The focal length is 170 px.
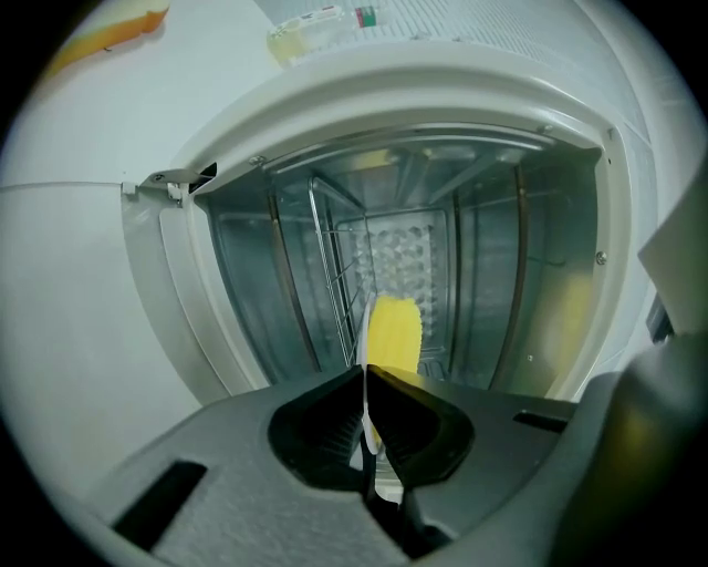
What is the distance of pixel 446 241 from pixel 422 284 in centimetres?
8.6

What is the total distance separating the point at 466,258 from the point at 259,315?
253 millimetres

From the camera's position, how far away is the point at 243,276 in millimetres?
103

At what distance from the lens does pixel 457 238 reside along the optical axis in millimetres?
218

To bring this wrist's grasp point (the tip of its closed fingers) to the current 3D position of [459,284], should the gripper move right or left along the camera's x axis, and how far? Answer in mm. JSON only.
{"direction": "right", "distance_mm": 148}

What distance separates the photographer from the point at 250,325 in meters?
0.104

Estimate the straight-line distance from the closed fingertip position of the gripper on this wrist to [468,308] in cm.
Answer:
19.5

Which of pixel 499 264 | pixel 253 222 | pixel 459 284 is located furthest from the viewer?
pixel 459 284

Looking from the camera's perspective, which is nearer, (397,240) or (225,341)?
(225,341)

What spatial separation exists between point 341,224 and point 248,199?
7.44 inches

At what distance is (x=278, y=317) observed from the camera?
13.3 cm

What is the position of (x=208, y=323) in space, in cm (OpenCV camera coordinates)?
(-8.8, 2.3, 7.8)

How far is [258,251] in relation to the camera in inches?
4.53

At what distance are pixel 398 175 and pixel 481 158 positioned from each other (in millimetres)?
52

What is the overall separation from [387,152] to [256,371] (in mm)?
152

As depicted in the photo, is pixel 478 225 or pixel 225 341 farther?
pixel 478 225

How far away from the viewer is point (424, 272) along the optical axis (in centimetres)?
28.8

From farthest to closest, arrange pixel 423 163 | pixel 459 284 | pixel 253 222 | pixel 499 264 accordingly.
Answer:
1. pixel 459 284
2. pixel 499 264
3. pixel 253 222
4. pixel 423 163

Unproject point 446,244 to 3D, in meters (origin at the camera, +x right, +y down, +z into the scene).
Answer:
(0.148, -0.068, 0.260)

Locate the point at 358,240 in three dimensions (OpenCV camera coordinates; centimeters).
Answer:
(0.1, -7.4, 28.1)

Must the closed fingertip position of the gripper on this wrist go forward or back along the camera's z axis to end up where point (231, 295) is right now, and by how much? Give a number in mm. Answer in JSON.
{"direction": "back", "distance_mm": 21}

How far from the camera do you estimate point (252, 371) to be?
97 mm

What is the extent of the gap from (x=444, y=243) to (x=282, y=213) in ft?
0.809

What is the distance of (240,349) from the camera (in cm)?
9.2

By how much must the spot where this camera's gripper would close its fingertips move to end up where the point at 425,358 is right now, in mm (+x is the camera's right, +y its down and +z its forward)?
(138, 109, 226)

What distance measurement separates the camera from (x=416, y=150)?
62 millimetres

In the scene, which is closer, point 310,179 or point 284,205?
point 310,179
